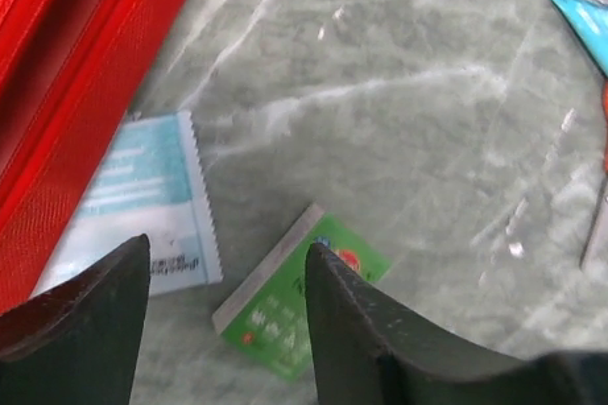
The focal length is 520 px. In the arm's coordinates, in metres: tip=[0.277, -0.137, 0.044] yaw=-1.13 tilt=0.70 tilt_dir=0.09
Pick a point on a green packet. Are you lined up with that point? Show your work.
Green packet: pixel (263, 318)
Going straight down, the gripper lands at: (209, 225)
Error right in the image ≈ 0.017 m
Error up in the image ≈ -0.032 m
Image right, in the arm's axes = (cos(yaw), sin(yaw)) = (cos(-1.13), sin(-1.13)) = (0.427, -0.904)
Image up, in the arm's axes = (-sin(yaw), cos(yaw)) = (0.904, 0.427)
Move = error right × image right + error up × image up = 0.017 × (0.427, -0.904) + (-0.032) × (0.904, 0.427) = (-0.022, -0.029) m
Goal = tip + move = (0.277, -0.137) + (-0.022, -0.029) = (0.255, -0.166) m
Distance to move = √((-0.022)² + (-0.029)²) = 0.036 m
Lined up (within 0.02 m)? 0.036 ≥ 0.02, so no
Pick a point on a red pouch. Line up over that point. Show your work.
Red pouch: pixel (4, 4)
Going straight down, the gripper lands at: (209, 225)
Error right in the image ≈ -0.054 m
Error up in the image ≈ 0.066 m
Image right, in the arm's axes = (cos(yaw), sin(yaw)) = (cos(-1.13), sin(-1.13)) = (0.427, -0.904)
Image up, in the arm's axes = (-sin(yaw), cos(yaw)) = (0.904, 0.427)
Move = error right × image right + error up × image up = -0.054 × (0.427, -0.904) + 0.066 × (0.904, 0.427) = (0.037, 0.077) m
Goal = tip + move = (0.277, -0.137) + (0.037, 0.077) = (0.314, -0.060) m
Distance to move = √(0.037² + 0.077²) = 0.085 m
Lined up before the move (within 0.02 m)? 0.085 ≥ 0.02, so no
